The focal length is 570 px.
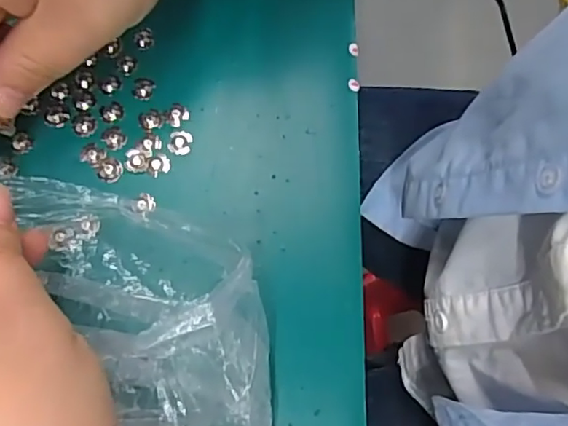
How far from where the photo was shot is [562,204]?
20.7 cm

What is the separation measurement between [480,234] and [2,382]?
217 millimetres

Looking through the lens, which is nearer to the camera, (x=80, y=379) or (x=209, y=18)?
(x=80, y=379)

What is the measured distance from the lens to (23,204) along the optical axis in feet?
0.72

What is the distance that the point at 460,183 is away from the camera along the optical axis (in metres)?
0.28

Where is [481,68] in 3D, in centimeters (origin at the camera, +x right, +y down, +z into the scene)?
(19.7, -14.3, 56.9)

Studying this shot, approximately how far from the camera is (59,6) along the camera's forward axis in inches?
7.37

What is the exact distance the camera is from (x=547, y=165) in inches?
8.47

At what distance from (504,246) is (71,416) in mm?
205

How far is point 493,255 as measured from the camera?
27.4 centimetres

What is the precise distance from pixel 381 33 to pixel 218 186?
0.39m

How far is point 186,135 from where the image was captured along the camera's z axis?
0.24m

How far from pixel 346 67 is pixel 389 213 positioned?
22.6cm

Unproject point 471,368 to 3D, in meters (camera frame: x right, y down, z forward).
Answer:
(0.098, 0.081, 0.296)

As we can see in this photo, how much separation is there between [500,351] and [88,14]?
0.765ft

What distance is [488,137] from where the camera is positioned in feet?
0.89

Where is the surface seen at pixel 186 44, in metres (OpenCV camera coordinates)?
(-0.043, -0.074, 0.254)

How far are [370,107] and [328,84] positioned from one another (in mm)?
254

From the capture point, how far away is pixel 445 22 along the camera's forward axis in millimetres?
562
